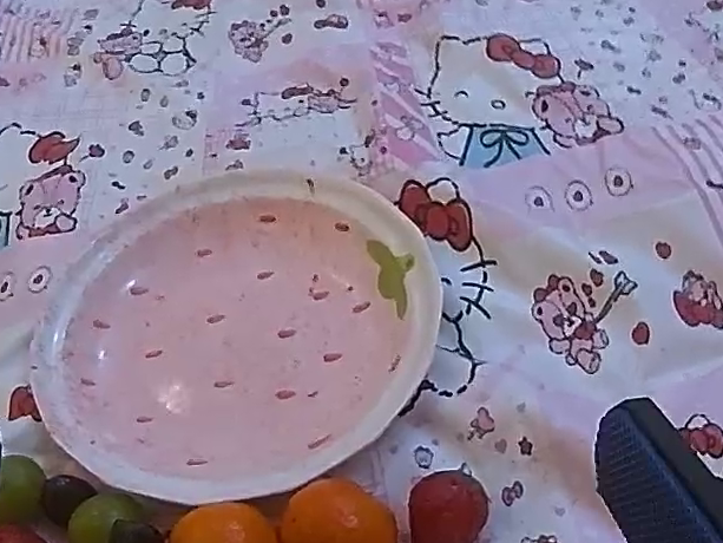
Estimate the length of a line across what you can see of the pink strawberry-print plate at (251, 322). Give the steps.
Real span: about 19.5 cm
Edge pixels: (41, 410), (432, 266)
Span in the image = sqrt((432 - 41)^2 + (410 - 266)^2) = 417 px
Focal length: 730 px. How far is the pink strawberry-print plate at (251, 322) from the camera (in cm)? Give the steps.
Distance from the camera = focal length * real span / span in the image = 730 * 19.5 / 417 = 34.1 cm
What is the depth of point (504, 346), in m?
0.32
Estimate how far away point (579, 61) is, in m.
0.44
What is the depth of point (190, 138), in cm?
46.6
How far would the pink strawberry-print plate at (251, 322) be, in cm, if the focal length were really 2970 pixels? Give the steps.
Distance from the camera = focal length * real span / span in the image = 2970 * 19.5 / 417 = 138.9 cm
